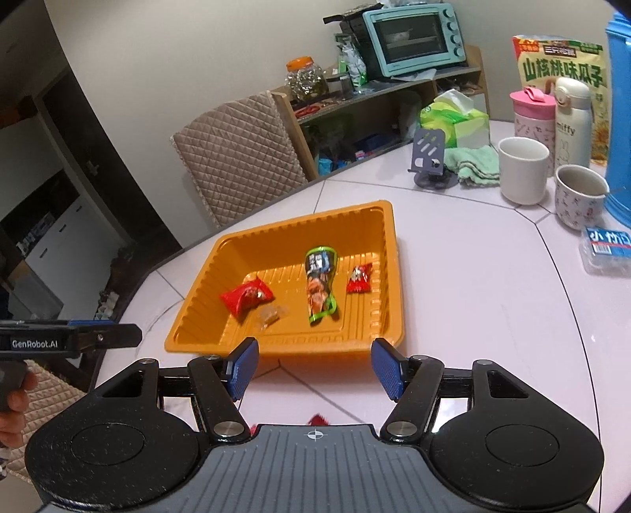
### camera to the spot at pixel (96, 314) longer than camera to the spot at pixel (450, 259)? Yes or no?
yes

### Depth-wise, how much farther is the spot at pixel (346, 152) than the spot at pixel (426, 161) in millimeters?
around 780 millimetres

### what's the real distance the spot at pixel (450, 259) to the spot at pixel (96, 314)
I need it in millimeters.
around 2613 millimetres

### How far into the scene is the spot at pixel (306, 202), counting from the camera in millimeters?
around 581 millimetres

